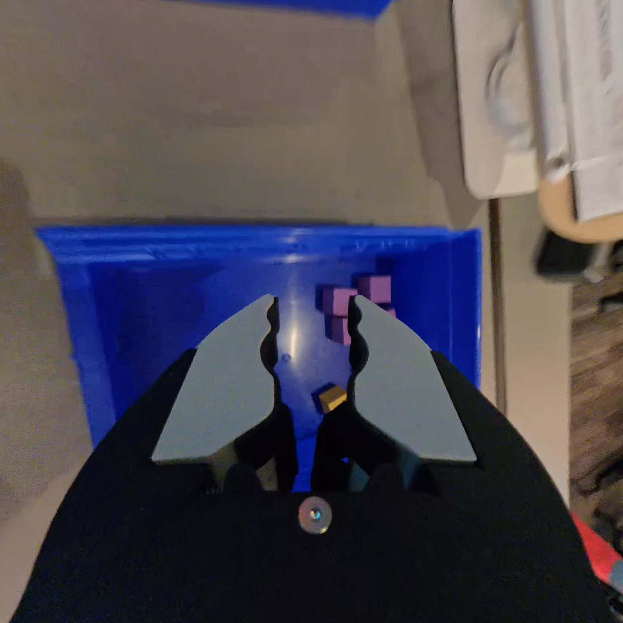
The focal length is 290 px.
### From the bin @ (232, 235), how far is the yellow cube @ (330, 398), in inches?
7.4 inches.

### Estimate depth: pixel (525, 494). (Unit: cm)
5.5 centimeters.

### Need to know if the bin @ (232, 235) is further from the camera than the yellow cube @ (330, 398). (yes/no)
No.

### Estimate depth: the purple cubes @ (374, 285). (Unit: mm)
284 millimeters.

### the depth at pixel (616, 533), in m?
2.037 meters.

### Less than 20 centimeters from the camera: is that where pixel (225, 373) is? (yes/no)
Yes.

